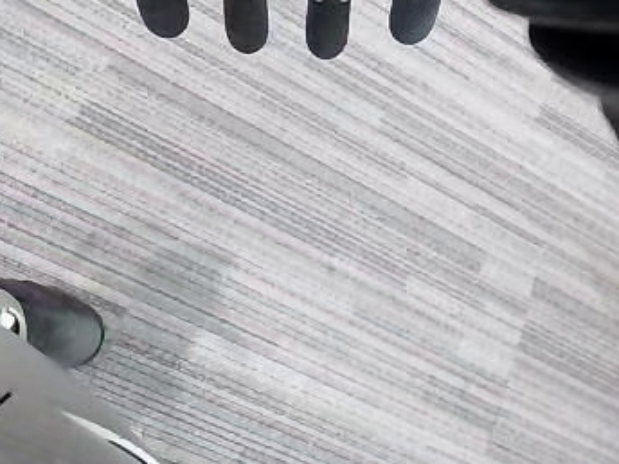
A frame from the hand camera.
Query: Compute the depth of point <274, 288> in camera coordinates. I need it in metres. Use a full sentence.
Result: Relative to the camera, point <274, 288> sits at a depth of 0.615 m.
Query: Tell me the distance from the viewpoint to point <569, 360>. I need it in metres. Use a full sentence.
Result: In camera coordinates, point <569, 360> has a depth of 0.736 m.
Query: How far is point <355, 274> from me, looking through this camera? I need it in metres. Use a full sentence.
Result: From the viewpoint of this photo, point <355, 274> is 0.647 m away.
Query: Give the 3D distance separating point <573, 328> and point <362, 340>. I need it in metres. Use a full sentence.
Result: The 3D distance between point <573, 328> and point <362, 340> comes to 0.300 m.
Query: Depth of point <200, 277> from the viewer? I need it in metres. Use a full sentence.
Result: The z-distance from the camera to point <200, 277> is 0.590 m.
Query: If I'm looking through this camera, how far away is point <362, 340>? I need it in metres. Use a full sentence.
Result: Judging by eye, point <362, 340> is 0.646 m from the camera.
Query: Point <274, 288> from point <184, 405>, distance? I need it in metres. Use a full sentence.
Result: The estimated distance from point <184, 405> to point <274, 288> is 0.148 m.
Query: Camera-to-point <184, 405> range? I need it in metres. Use a full sentence.
Result: From the viewpoint of this photo, point <184, 405> is 0.582 m away.
